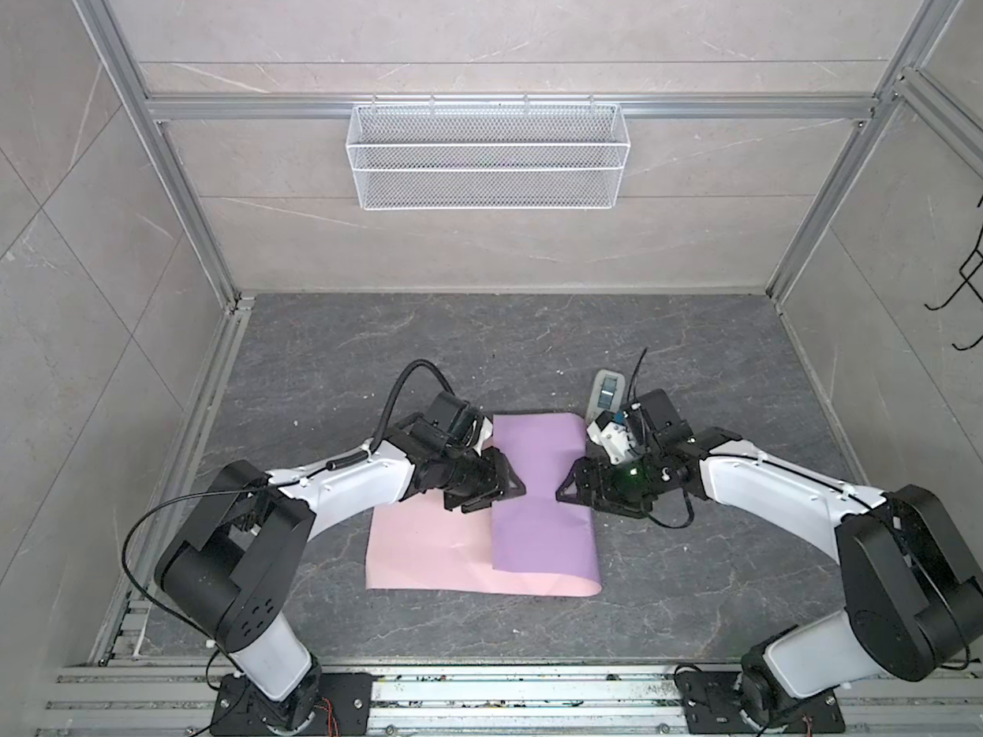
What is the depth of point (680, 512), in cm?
73.7
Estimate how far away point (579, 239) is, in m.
1.166
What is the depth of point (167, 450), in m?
1.049
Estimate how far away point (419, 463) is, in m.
0.656
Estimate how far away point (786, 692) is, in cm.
63.1
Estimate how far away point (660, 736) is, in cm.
73.2
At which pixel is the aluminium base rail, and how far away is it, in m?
(431, 724), 0.743 m
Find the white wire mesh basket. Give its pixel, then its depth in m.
(394, 166), 0.952 m
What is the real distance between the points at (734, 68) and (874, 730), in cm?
94.8
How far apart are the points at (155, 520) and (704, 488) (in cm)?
86.8
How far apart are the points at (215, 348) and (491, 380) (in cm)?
58.9
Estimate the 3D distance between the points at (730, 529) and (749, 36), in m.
0.759
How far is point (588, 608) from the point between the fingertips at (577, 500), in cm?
15.1
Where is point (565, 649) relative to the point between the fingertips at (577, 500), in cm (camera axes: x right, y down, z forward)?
-3.1, 18.4, -8.3
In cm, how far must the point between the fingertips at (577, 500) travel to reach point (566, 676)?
23.6
